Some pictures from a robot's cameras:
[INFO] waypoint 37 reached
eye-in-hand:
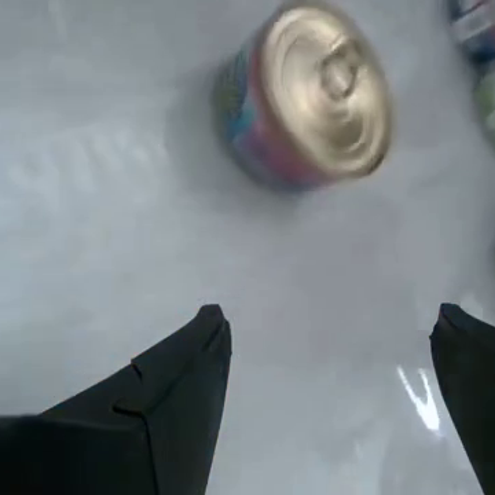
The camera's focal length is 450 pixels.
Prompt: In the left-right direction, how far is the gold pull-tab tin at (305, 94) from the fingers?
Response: 0.1 in left

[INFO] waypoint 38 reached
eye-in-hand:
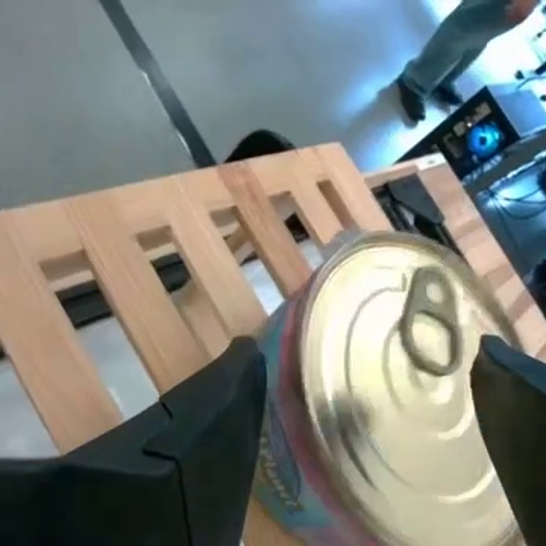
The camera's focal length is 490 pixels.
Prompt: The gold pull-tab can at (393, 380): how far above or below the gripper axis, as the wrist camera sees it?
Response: 0.2 in down

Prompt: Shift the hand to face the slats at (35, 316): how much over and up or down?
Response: 3.1 in left and 0.2 in up

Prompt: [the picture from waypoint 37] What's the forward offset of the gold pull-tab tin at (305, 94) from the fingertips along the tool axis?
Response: ~4.5 in

